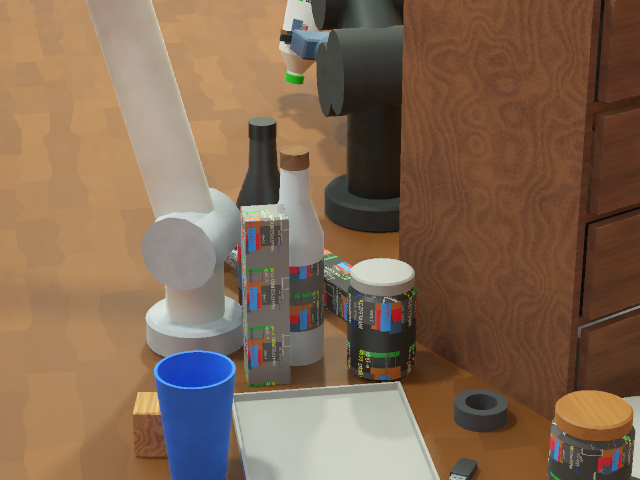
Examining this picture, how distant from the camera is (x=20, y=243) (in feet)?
6.420

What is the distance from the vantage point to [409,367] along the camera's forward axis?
162.4 centimetres

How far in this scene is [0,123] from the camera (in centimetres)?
237.8

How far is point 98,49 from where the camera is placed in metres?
2.741

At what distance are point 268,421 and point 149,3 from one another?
17.07 inches

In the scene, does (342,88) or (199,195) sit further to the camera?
(342,88)

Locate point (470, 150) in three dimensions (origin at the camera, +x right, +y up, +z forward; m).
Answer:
(0.149, 0.089, 1.554)

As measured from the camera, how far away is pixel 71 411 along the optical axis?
5.145 ft

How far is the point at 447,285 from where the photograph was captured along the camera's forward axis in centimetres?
163.8

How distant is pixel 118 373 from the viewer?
1.642m

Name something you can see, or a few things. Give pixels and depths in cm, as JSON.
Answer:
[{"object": "bottle", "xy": [303, 258], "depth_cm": 160.9}, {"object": "plug", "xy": [464, 469], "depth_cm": 145.0}]

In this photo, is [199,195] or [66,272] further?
[66,272]

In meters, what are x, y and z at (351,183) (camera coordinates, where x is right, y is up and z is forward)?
(0.040, 0.072, 2.009)

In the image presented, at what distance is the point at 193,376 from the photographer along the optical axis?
145.3 centimetres

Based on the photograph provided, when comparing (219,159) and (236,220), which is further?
(219,159)

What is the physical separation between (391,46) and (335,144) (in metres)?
0.385

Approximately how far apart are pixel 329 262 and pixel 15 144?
68.2cm

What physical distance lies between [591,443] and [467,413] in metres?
0.256
